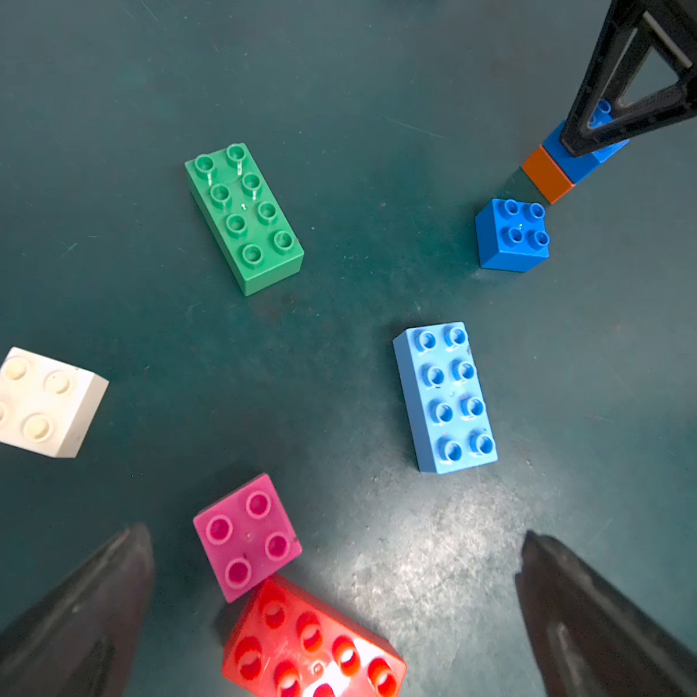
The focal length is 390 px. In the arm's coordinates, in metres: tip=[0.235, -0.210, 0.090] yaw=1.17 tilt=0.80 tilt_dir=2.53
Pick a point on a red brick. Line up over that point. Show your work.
Red brick: pixel (309, 645)
Where the gripper would land: (298, 522)
Offset right in the picture ≈ 0.002 m
Offset up in the picture ≈ -0.036 m
Picture right, in the arm's axes = (cos(yaw), sin(yaw)) = (cos(1.17), sin(1.17)) = (0.390, 0.921)
Picture up, in the arm's axes = (-sin(yaw), cos(yaw)) = (-0.921, 0.390)
Move = offset right × picture right + offset up × picture up = 0.002 × (0.390, 0.921) + (-0.036) × (-0.921, 0.390) = (0.034, -0.012) m
Goal = tip + move = (0.235, -0.210) + (0.034, -0.012) = (0.269, -0.222) m
Length of the move = √(0.034² + (-0.012)²) = 0.036 m
Lined up already (within 0.02 m)? 0.036 ≥ 0.02, so no
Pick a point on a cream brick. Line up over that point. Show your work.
Cream brick: pixel (37, 400)
Where the gripper would land: (298, 522)
Offset right in the picture ≈ -0.101 m
Offset up in the picture ≈ 0.044 m
Picture right, in the arm's axes = (cos(yaw), sin(yaw)) = (cos(1.17), sin(1.17)) = (0.390, 0.921)
Picture up, in the arm's axes = (-sin(yaw), cos(yaw)) = (-0.921, 0.390)
Move = offset right × picture right + offset up × picture up = -0.101 × (0.390, 0.921) + 0.044 × (-0.921, 0.390) = (-0.080, -0.076) m
Goal = tip + move = (0.235, -0.210) + (-0.080, -0.076) = (0.155, -0.286) m
Length of the move = √((-0.080)² + (-0.076)²) = 0.110 m
Lined up already (within 0.02 m)? 0.110 ≥ 0.02, so no
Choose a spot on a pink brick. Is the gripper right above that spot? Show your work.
Pink brick: pixel (248, 538)
Where the gripper would land: (298, 522)
Offset right in the picture ≈ -0.022 m
Offset up in the picture ≈ -0.003 m
Picture right, in the arm's axes = (cos(yaw), sin(yaw)) = (cos(1.17), sin(1.17)) = (0.390, 0.921)
Picture up, in the arm's axes = (-sin(yaw), cos(yaw)) = (-0.921, 0.390)
Move = offset right × picture right + offset up × picture up = -0.022 × (0.390, 0.921) + (-0.003) × (-0.921, 0.390) = (-0.006, -0.021) m
Goal = tip + move = (0.235, -0.210) + (-0.006, -0.021) = (0.229, -0.231) m
Length of the move = √((-0.006)² + (-0.021)²) = 0.022 m
Lined up (within 0.02 m)? 0.022 ≥ 0.02, so no
